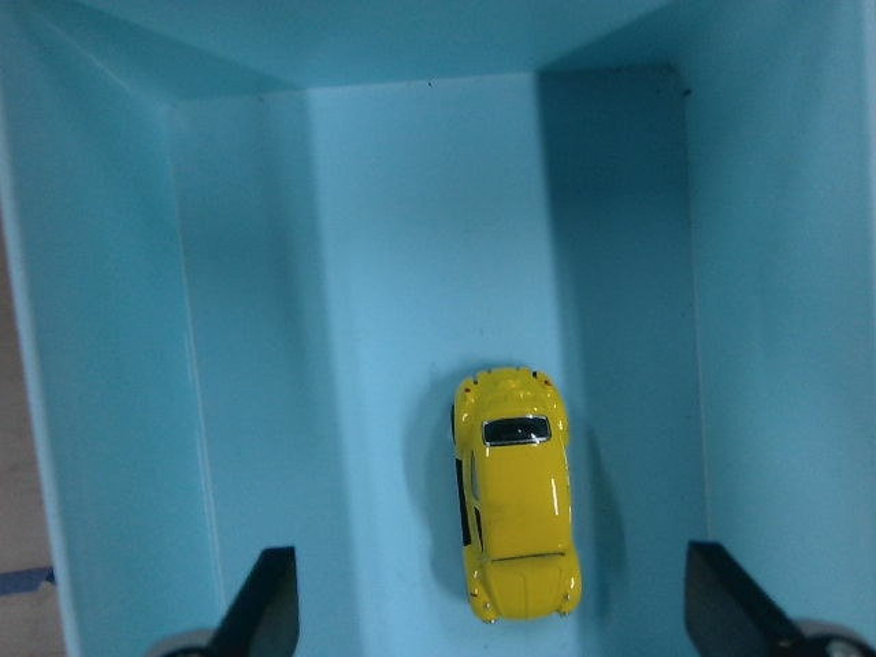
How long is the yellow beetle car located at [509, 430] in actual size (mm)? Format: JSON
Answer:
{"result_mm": 100}
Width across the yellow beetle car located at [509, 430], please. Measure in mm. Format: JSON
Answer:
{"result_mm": 45}
